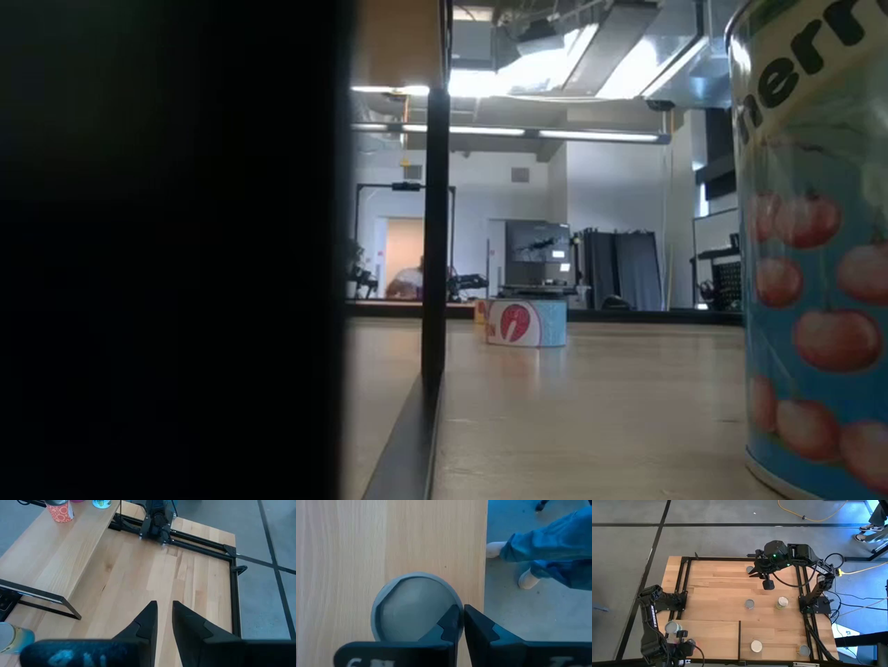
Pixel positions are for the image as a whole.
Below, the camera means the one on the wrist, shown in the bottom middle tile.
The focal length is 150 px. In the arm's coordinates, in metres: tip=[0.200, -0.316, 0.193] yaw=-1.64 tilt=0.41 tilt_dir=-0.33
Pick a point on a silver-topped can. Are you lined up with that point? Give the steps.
Silver-topped can: at (446, 600)
Spot straight below the gripper: (449, 604)
Offset right in the picture ≈ -0.009 m
Offset up in the picture ≈ 0.007 m
Picture right, in the arm's axes = (cos(yaw), sin(yaw)) = (cos(-1.64), sin(-1.64)) = (-0.069, -0.998)
Picture up, in the arm's axes = (-sin(yaw), cos(yaw)) = (0.998, -0.069)
Move = offset right · picture right + offset up · picture up = -0.009 · (-0.069, -0.998) + 0.007 · (0.998, -0.069) = (0.008, 0.008) m
Goal = tip + move = (0.200, -0.316) + (0.008, 0.008) = (0.208, -0.308) m
Length of the move = √(0.008² + 0.008²) = 0.011 m
Lined up (within 0.02 m)? 0.011 < 0.02, so yes
